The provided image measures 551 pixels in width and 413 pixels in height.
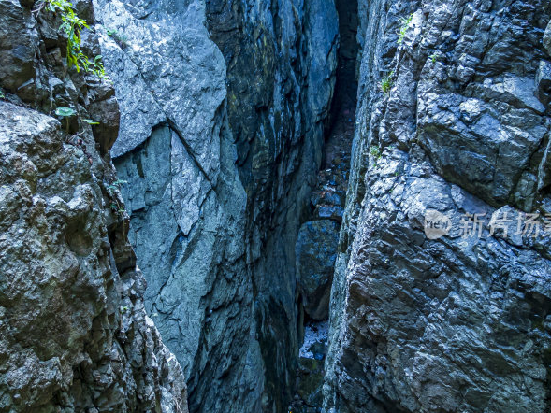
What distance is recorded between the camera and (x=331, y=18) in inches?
614

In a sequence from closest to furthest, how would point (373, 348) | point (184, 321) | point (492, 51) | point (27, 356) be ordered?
point (27, 356)
point (492, 51)
point (373, 348)
point (184, 321)

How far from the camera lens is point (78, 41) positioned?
402 centimetres

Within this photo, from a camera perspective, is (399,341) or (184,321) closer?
(399,341)

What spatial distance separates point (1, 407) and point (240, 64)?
30.6 ft

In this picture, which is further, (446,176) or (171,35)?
(171,35)

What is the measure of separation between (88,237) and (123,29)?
263 inches

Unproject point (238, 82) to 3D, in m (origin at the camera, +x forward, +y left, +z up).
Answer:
(10.83, 0.84, 2.76)

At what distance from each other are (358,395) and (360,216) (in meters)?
2.60

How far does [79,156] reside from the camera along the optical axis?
347cm

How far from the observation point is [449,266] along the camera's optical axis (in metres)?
5.60

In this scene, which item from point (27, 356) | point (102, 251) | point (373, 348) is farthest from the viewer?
point (373, 348)

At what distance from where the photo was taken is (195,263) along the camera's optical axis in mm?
9457

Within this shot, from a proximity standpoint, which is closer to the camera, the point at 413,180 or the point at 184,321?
the point at 413,180

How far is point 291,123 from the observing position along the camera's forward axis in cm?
1294

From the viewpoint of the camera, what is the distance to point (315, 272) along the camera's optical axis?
1340 cm

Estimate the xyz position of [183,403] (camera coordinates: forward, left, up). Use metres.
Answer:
(5.82, 1.13, -2.43)

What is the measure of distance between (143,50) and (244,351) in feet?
21.9

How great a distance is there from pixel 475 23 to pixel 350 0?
39.4ft

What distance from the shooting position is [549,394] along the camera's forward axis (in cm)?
513

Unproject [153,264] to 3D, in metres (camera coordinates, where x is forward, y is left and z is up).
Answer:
(8.97, 2.30, -1.11)

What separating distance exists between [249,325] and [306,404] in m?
3.15

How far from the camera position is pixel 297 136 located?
13347 mm
